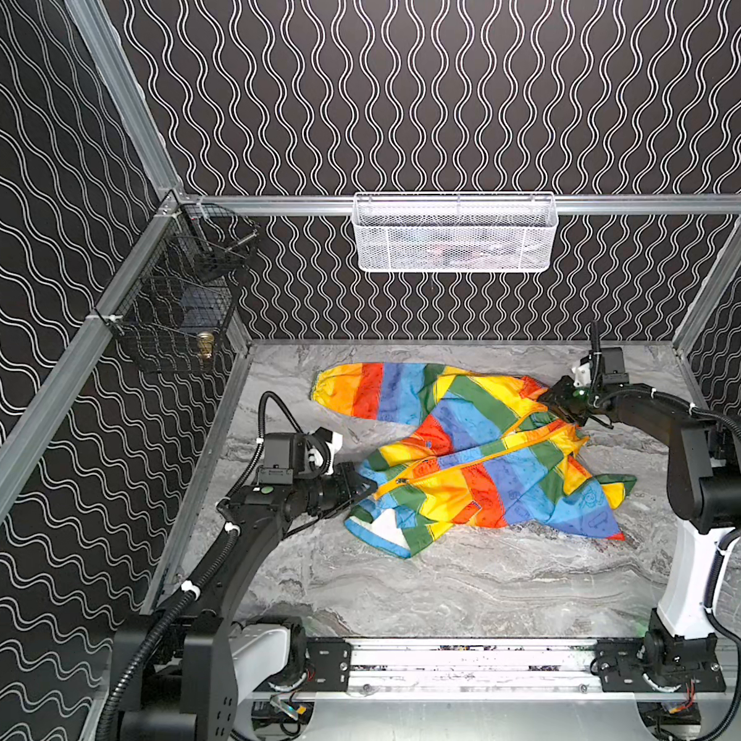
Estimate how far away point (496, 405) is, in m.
1.047
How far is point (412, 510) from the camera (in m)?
0.891
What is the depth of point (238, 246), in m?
0.929
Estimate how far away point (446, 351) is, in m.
1.209
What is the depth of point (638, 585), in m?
0.842
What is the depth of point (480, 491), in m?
0.935
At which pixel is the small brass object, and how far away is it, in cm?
(205, 338), 82.3 cm
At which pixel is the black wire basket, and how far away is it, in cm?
(174, 315), 95.5 cm
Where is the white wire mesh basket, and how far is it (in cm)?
(508, 239), 96.4 cm
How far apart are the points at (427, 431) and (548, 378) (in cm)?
34.6
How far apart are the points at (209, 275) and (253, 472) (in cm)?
47.9
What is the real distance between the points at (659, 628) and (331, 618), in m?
0.531
